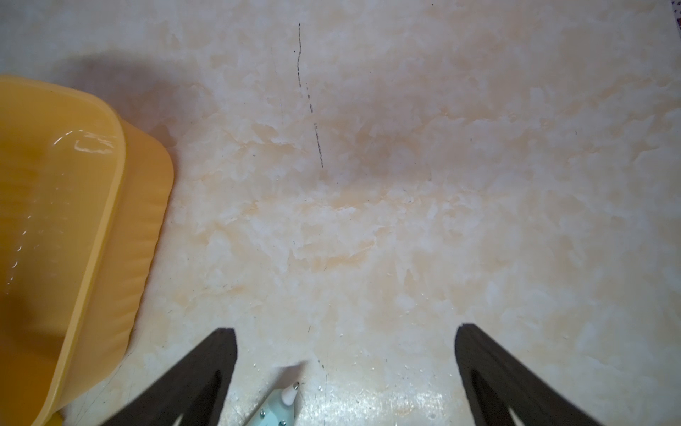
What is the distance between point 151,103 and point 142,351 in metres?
0.239

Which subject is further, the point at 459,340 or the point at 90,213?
the point at 90,213

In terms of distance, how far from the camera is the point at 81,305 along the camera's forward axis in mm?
171

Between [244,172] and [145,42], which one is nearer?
[244,172]

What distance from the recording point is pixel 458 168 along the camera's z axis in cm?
23.0

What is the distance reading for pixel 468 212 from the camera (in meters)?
0.225

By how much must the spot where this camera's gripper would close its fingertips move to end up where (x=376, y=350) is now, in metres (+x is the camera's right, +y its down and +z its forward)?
(0.031, 0.069, 0.123)

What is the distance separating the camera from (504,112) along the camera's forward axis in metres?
0.233

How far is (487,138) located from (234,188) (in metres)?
0.254

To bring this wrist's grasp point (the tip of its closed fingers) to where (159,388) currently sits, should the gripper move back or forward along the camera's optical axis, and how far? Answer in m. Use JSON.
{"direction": "back", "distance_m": 0.032}

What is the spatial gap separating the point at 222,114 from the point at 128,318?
204mm

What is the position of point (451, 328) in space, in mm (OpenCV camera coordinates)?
(99, 100, 215)

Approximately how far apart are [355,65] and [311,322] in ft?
0.799

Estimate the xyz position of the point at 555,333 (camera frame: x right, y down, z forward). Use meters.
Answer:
(0.188, 0.102, 0.210)

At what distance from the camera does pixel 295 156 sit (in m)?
0.242

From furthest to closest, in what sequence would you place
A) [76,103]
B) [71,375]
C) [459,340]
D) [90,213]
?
[90,213] > [76,103] > [71,375] > [459,340]

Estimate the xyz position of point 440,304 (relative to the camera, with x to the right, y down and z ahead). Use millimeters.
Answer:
(90, 81, 218)

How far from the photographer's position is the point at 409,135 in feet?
0.775

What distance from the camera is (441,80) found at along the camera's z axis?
24.1 cm

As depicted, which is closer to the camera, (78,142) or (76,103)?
(76,103)

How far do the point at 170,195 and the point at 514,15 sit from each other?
39.4 centimetres

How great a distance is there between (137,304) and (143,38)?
0.270m

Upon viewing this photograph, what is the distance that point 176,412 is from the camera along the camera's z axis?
0.212 feet

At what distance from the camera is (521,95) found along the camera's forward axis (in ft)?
0.767

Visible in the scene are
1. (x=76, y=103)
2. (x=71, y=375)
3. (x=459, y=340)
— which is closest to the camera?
(x=459, y=340)

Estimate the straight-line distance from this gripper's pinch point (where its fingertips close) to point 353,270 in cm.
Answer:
13.1

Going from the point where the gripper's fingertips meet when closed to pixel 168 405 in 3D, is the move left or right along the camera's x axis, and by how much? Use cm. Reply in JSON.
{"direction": "left", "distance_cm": 4.5}
